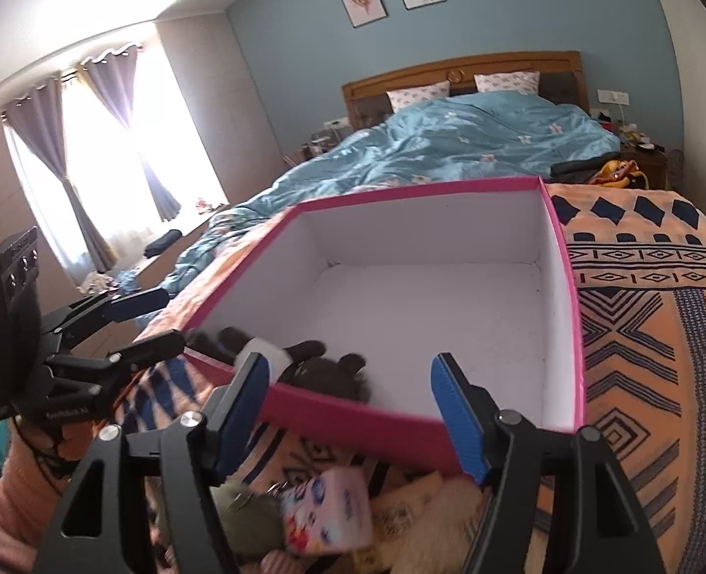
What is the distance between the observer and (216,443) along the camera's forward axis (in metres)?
0.066

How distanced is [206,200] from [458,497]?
2800mm

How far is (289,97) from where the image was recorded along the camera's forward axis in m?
2.300

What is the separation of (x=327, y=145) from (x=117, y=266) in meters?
2.016

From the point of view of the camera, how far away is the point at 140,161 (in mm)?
1812

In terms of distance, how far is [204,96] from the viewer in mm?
1971

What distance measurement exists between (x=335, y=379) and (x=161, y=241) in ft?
7.626

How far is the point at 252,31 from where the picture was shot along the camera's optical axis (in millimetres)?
1926

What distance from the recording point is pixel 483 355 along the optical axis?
0.237m

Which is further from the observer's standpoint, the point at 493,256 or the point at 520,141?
the point at 520,141

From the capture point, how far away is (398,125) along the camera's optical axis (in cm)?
162.3

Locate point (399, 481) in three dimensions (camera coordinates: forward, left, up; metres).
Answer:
(0.184, -0.034, -0.141)

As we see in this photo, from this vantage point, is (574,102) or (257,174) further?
(257,174)

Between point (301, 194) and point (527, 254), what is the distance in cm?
103.1

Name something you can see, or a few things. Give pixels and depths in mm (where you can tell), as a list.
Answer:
- crumpled blue quilt [458, 136]: 1116 mm
- pink box [400, 418]: 119 mm
- small glossy printed packet [329, 516]: 130 mm
- wooden headboard [464, 70]: 1485 mm
- soft black-and-white plush [311, 361]: 233 mm
- orange blanket [654, 317]

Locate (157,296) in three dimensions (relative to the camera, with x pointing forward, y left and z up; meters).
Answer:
(0.207, 0.158, -0.008)

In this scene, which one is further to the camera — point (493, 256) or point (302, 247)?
point (302, 247)

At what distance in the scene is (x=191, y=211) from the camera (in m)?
2.299
